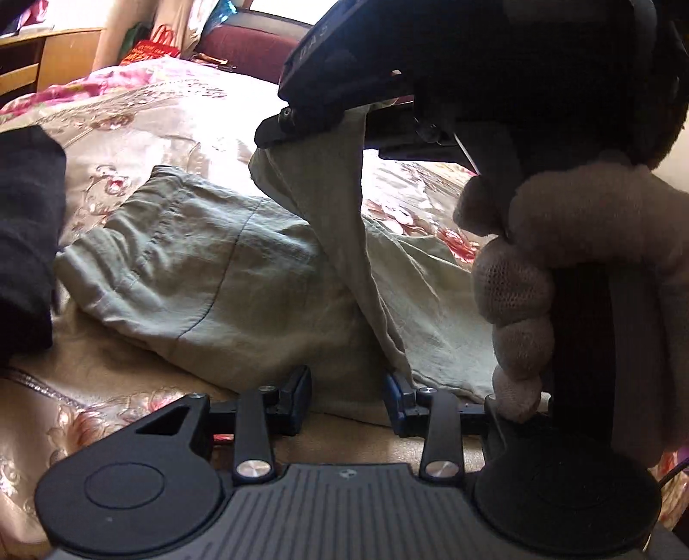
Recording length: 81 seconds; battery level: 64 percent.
**In terms of distance to the camera, which is greater: the surface at (142, 149) or the pants at (206, 275)?**
surface at (142, 149)

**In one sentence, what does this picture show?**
Black grippers, one held by a gloved hand, are being used to handle a piece of clothing on a bed with a floral cover.

**Which is closer to the camera if you compare the surface at (217, 157) and the surface at (294, 312)?**
surface at (294, 312)

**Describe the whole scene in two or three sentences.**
A greyish-green garment lies on a bed with a shiny, floral-patterned beige cover, and part of it is being lifted by a black gripper. A gloved hand holds another black gripper device on the right, while a dark piece of fabric lies at the left edge. In the background are a pink cloth, a red bag, a dark red headboard-like panel and some wooden furniture.

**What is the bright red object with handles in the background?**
It looks like a red bag.

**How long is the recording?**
81 seconds

**Depth of the surface at (218, 73) from the viewer, in centimetres? Leave out the unit.**
86.3

